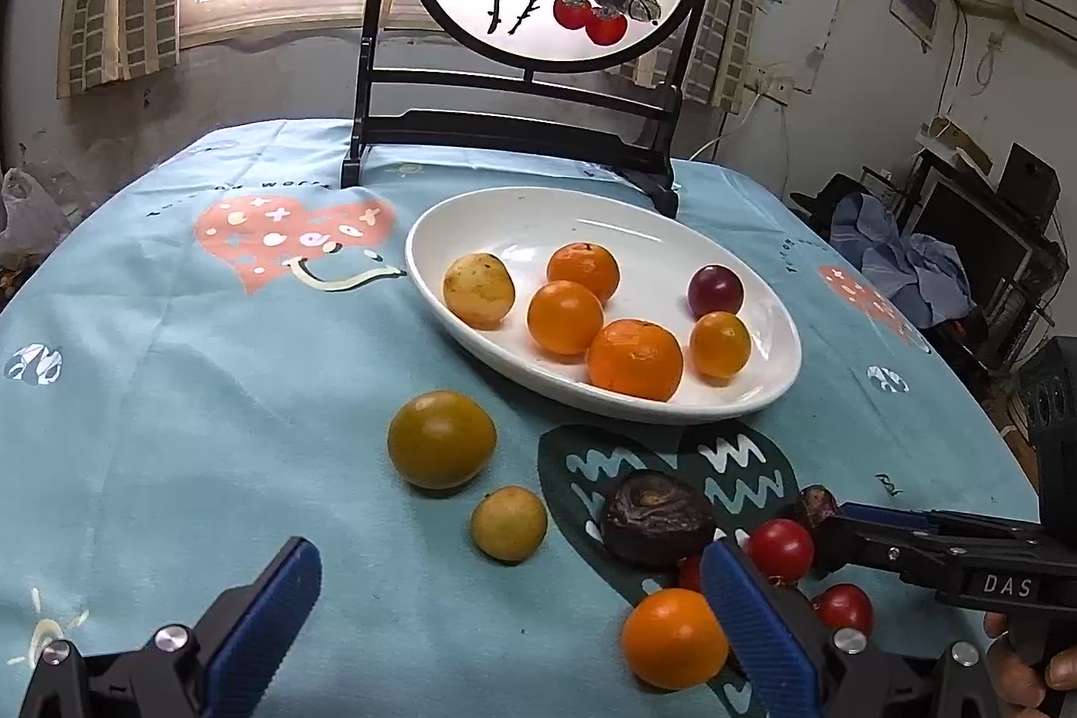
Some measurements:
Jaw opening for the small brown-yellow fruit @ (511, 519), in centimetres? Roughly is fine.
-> 3 cm.
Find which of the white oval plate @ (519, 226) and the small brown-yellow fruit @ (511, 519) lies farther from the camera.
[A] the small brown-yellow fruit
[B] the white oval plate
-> [B] the white oval plate
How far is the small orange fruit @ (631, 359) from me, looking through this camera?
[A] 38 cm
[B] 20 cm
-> [B] 20 cm
